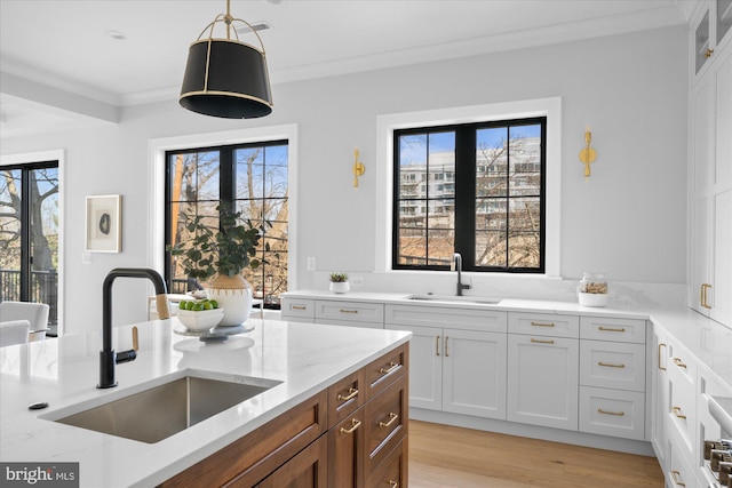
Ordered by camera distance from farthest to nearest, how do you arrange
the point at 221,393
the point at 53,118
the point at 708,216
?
1. the point at 53,118
2. the point at 708,216
3. the point at 221,393

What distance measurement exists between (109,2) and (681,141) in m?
3.89

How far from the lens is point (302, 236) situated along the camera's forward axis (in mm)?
4367

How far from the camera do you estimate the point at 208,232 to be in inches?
74.8

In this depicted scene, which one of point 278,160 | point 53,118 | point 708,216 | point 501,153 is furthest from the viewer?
point 53,118

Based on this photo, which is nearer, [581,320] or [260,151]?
[581,320]

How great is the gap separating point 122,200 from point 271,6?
3.10 m

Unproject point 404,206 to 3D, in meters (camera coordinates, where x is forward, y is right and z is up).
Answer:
(4.15, 0.33, 0.32)

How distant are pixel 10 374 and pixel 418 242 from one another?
3119 millimetres

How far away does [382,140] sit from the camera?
404 cm

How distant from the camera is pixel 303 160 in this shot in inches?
172

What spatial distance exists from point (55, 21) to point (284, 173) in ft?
6.83

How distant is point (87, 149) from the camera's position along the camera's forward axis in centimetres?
550

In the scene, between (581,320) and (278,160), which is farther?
(278,160)

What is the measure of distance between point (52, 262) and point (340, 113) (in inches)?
168

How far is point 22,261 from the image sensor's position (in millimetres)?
6098

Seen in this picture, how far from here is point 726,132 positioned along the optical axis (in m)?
2.44

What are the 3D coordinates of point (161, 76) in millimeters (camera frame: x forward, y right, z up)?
(4570, -1936, 1595)

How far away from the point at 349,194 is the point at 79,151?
3.50m

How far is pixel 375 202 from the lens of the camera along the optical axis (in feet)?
13.4

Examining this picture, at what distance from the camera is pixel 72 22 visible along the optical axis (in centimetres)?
345

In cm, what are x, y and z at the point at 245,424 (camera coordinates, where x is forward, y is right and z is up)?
(104, -26, -39)

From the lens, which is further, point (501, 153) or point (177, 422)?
point (501, 153)
